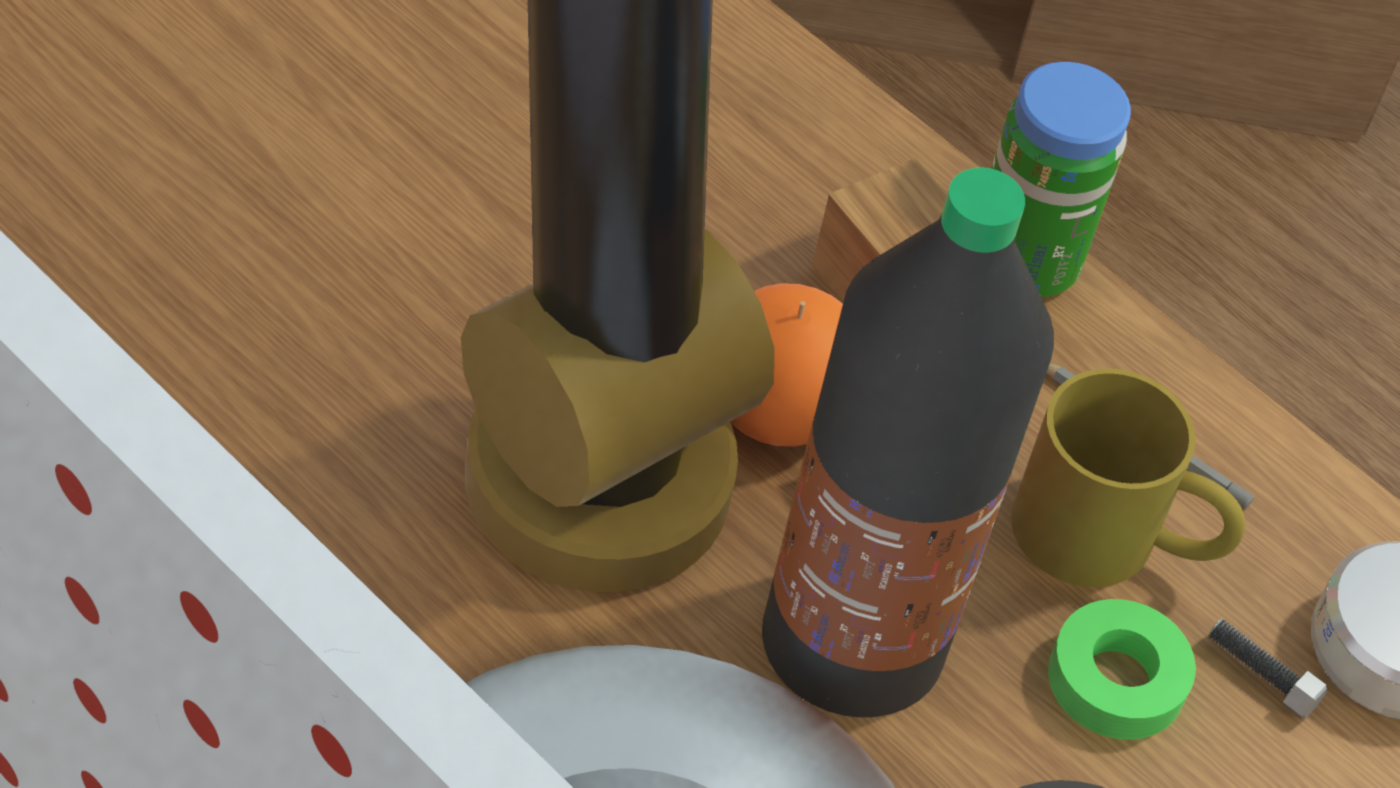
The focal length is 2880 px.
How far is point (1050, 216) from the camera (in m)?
1.447
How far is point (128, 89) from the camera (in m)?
1.515
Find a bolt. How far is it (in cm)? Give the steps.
Location: (1271, 670)
Edge pixels: (1214, 625), (1317, 704)
Size in the image = √((1317 − 1214)² + (704 − 625)²) = 130 px
Actual size ≈ 6.1 cm
Distance = focal length × actual size / size in the image = 2880 × 6.1 / 130 = 135.1 cm
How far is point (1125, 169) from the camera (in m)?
2.593
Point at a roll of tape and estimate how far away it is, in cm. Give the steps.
Location: (1108, 697)
Edge pixels: (1057, 639), (1185, 699)
Size in the image = √((1185 − 1057)² + (699 − 639)²) = 141 px
Actual size ≈ 6.5 cm
Distance = focal length × actual size / size in the image = 2880 × 6.5 / 141 = 132.8 cm
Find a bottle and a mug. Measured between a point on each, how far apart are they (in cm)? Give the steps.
Bottle: at (909, 456), depth ≈ 117.6 cm
Mug: at (1098, 512), depth ≈ 134.7 cm
Difference in the image plane ≈ 10.5 cm
Depth difference = 134.7 − 117.6 = 17.1 cm
Straight-line distance = √(difference in the image plane² + depth difference²) = √(10.5² + 17.1²) = 20.1 cm
